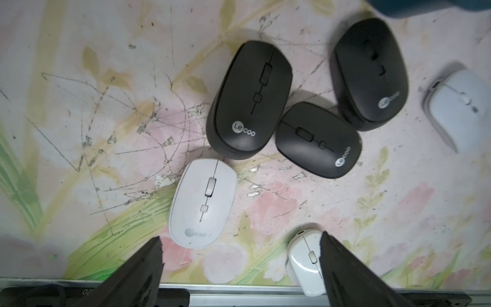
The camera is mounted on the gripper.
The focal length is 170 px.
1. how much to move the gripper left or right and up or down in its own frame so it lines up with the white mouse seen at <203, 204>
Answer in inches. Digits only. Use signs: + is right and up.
(-1.4, -1.1)
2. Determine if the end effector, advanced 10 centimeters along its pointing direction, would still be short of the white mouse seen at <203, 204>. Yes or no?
No.
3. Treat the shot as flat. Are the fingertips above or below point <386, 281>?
Above.
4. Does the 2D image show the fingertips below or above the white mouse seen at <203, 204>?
Below.
